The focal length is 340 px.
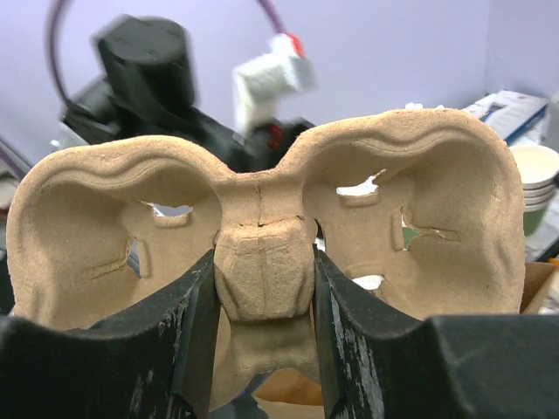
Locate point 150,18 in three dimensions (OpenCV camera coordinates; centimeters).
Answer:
(-10.1, -14.8, 26.1)

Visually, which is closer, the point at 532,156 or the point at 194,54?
the point at 532,156

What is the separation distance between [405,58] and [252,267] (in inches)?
32.53

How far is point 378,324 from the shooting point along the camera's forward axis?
0.07m

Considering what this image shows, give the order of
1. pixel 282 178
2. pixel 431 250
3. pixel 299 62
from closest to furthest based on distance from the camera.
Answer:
pixel 282 178 → pixel 431 250 → pixel 299 62

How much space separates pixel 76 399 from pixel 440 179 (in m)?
0.15

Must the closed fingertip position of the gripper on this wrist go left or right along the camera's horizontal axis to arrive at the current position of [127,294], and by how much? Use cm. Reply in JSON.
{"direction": "left", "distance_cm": 6.9}

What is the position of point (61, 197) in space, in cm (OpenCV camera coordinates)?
(-8.7, -0.5, 13.4)

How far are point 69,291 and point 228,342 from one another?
72 mm

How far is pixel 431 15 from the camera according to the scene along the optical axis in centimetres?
74.9

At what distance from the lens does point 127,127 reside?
31.2cm

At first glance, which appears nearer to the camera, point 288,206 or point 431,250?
point 288,206

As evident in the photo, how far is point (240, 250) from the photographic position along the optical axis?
11.6 centimetres

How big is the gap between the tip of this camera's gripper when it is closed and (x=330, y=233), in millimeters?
34

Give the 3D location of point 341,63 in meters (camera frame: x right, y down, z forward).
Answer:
(0.132, -0.324, 0.748)

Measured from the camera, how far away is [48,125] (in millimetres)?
644

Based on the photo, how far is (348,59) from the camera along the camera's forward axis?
2.454 ft

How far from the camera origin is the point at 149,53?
0.24 meters

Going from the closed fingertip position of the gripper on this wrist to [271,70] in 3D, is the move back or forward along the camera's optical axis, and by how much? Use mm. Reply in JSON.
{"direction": "forward", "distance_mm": 93}

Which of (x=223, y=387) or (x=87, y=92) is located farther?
(x=87, y=92)

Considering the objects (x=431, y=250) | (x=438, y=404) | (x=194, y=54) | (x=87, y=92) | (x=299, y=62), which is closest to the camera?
(x=438, y=404)

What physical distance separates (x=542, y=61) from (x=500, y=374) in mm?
954

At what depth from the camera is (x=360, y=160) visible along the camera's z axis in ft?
0.43

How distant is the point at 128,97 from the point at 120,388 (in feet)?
0.87

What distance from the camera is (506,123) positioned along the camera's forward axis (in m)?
0.76

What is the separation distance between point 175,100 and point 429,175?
0.656 ft

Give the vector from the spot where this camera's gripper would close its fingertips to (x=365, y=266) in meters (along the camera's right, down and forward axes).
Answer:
(0.047, 0.008, 0.020)
